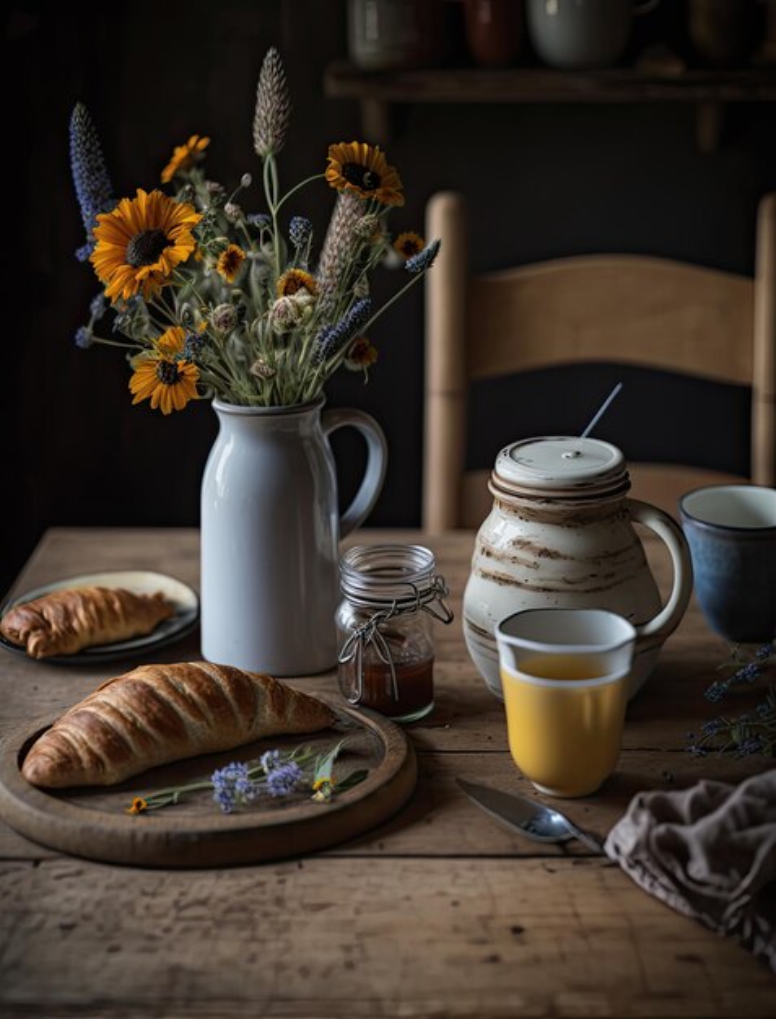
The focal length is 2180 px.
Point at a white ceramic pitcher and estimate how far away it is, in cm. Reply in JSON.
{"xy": [279, 536], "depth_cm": 164.9}
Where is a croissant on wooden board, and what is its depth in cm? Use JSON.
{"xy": [165, 723], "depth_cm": 150.3}
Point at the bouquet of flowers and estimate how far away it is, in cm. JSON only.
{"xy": [239, 267], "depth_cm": 158.4}
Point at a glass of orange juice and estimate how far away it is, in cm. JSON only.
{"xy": [565, 694], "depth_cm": 144.5}
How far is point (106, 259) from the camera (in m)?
1.533
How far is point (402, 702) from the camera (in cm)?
160.7
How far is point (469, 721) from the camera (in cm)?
161.8
